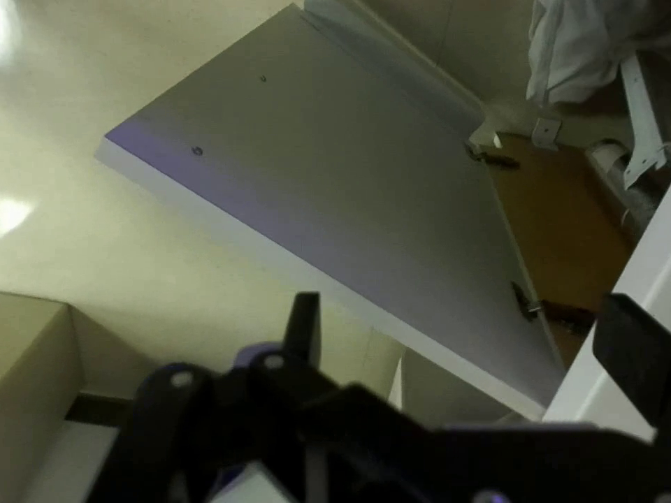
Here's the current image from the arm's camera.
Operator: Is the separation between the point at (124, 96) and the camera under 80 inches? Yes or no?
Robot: yes
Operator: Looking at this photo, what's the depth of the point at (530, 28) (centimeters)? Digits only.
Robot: 100.4
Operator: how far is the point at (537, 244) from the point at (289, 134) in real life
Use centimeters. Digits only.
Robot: 43.9
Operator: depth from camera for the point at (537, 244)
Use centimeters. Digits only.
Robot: 76.9
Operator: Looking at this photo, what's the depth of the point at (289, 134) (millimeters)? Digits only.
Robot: 539
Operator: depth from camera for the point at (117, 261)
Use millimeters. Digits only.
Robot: 1459
